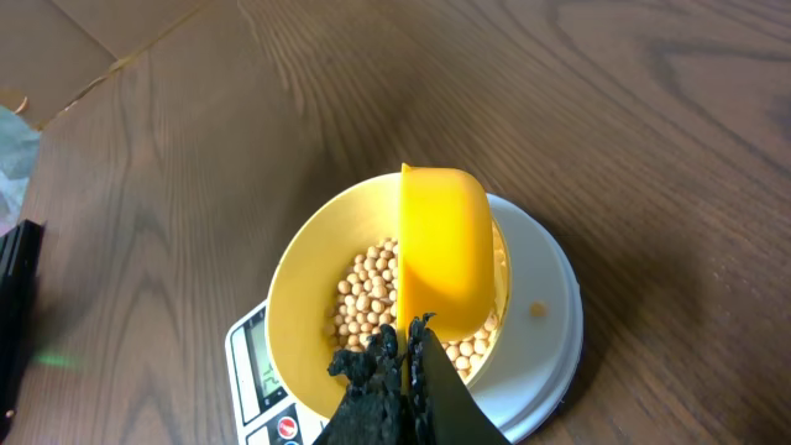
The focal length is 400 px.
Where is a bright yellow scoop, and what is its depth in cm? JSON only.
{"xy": [446, 271], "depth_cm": 12.6}
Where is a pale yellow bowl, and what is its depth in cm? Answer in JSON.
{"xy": [355, 220], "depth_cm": 22.3}
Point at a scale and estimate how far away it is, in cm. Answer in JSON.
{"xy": [520, 387], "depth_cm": 17.7}
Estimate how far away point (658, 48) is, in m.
0.29
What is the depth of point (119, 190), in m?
0.51
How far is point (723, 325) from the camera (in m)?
0.19
